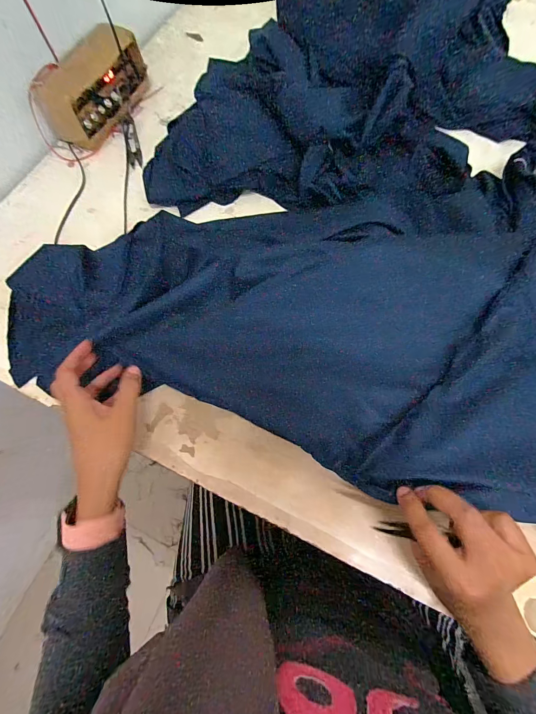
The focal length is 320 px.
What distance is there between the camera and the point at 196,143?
481mm

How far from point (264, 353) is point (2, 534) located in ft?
3.487

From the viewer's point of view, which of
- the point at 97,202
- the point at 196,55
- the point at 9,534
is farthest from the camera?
the point at 9,534

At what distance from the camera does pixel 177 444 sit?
37.1 centimetres

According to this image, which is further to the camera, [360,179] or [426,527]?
[360,179]

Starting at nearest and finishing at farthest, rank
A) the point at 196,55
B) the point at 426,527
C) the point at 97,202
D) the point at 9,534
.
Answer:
the point at 426,527, the point at 97,202, the point at 196,55, the point at 9,534

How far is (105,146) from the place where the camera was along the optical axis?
1.741 feet

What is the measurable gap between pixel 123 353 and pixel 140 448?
0.111 meters

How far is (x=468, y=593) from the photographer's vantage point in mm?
227

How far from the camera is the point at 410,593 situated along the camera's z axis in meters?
0.307

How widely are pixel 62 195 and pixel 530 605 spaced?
77.2cm

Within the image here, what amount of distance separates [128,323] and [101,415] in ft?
0.388

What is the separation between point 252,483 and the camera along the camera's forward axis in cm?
35.8

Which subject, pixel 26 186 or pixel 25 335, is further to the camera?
pixel 26 186

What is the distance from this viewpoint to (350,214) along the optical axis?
0.415 metres

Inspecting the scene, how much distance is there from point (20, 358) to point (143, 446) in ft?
0.643

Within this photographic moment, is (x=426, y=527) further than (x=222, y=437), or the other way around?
(x=222, y=437)

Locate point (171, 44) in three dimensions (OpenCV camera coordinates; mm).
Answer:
(-187, -602, 617)

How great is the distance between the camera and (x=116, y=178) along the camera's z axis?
1.650 ft

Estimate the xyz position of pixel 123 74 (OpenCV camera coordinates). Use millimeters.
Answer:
(-239, -467, 529)

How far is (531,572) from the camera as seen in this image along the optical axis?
0.792ft

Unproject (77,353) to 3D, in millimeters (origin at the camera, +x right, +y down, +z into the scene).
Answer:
(-202, -4, 340)

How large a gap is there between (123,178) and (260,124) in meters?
0.226
